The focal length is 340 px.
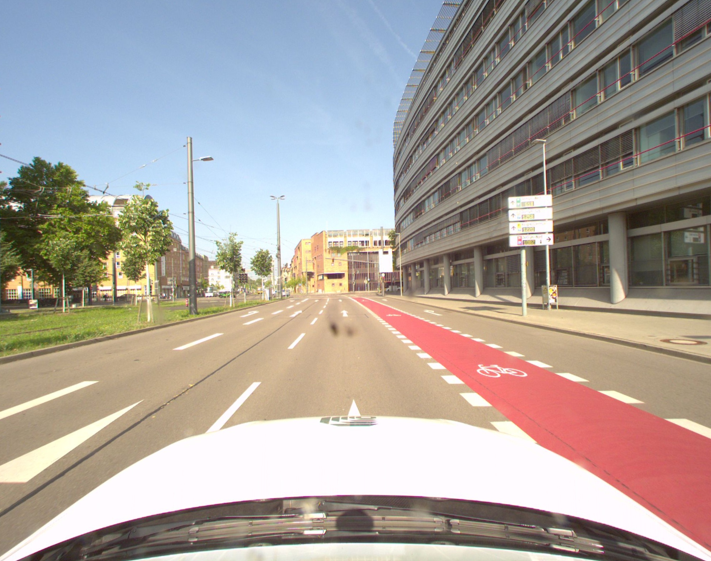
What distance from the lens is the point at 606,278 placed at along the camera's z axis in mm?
16892

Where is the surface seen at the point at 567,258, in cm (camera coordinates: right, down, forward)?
(1136, -116, 1892)

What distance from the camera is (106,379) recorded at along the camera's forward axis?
5690 mm

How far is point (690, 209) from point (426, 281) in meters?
26.2

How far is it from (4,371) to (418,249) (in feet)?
119

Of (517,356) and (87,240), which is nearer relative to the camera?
(517,356)

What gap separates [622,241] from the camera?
49.7ft

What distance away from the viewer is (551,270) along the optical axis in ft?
67.1

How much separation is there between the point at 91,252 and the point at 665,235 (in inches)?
2440

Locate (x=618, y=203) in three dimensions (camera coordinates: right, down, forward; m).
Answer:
(10.86, -3.14, 14.69)

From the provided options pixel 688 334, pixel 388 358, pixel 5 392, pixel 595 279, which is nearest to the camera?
pixel 5 392

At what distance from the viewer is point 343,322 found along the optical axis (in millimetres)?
14956

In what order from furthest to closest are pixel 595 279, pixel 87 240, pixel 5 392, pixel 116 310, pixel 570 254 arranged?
pixel 87 240
pixel 116 310
pixel 570 254
pixel 595 279
pixel 5 392

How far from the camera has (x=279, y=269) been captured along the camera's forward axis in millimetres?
47576

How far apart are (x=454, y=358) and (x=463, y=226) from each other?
23222 millimetres

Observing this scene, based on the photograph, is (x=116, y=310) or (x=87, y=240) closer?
(x=116, y=310)

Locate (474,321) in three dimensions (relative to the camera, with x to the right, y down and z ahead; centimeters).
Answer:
(508, 176, 1490)

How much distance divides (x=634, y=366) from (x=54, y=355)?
39.8 feet

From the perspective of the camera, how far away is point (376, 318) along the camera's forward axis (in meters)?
17.0

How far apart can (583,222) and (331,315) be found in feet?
44.7

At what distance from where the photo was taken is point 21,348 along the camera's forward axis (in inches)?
315

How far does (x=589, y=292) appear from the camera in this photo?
17220mm

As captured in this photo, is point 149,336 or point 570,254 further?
point 570,254
